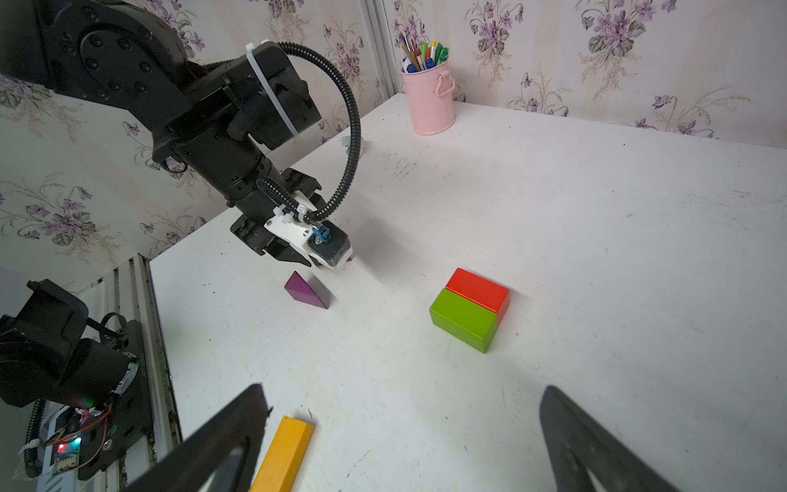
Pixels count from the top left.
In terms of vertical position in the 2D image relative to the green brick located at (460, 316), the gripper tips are further down.
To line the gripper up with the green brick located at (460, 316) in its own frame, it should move 6.1 centimeters to the right and 9.3 centimeters down.
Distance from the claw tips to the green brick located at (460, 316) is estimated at 18.7 centimeters.
